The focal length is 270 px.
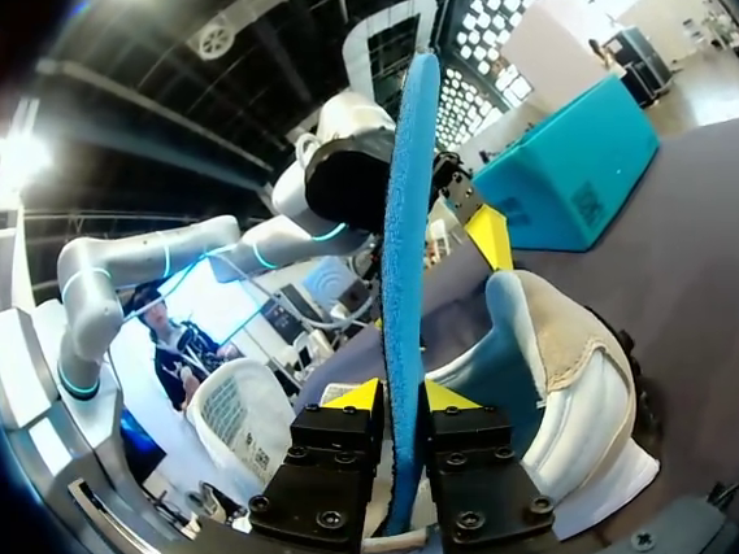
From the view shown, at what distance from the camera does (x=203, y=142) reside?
13.517 ft

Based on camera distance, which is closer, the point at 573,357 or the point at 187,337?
the point at 573,357

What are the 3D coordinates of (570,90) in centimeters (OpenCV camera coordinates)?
(348.2, -346.6, 304.6)

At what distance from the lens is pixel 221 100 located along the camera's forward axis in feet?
11.89

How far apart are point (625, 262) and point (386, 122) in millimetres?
292

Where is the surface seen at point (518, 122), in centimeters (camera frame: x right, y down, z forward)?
(331.6, -362.0, 488.0)

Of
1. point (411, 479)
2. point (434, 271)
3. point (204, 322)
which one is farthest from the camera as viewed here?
point (204, 322)

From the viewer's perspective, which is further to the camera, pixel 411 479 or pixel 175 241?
pixel 175 241

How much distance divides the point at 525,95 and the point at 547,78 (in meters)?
0.90

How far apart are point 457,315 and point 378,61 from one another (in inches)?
265.23

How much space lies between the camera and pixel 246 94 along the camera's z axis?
12.690 feet

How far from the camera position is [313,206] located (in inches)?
8.41

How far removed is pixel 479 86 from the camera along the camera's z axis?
502.8 cm

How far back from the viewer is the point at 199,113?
351.4cm

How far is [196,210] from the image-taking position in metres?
5.27

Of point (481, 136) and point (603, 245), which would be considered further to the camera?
point (481, 136)

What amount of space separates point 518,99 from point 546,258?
21.110ft

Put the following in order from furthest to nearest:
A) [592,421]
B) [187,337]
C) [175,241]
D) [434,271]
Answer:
[187,337]
[434,271]
[175,241]
[592,421]

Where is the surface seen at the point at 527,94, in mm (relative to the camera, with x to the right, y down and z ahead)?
(3197, -3945, 4103)

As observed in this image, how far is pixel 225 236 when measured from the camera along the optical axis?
0.59m

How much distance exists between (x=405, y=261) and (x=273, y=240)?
0.47m

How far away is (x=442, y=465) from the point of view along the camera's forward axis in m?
0.06

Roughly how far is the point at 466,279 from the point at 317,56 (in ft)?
18.49
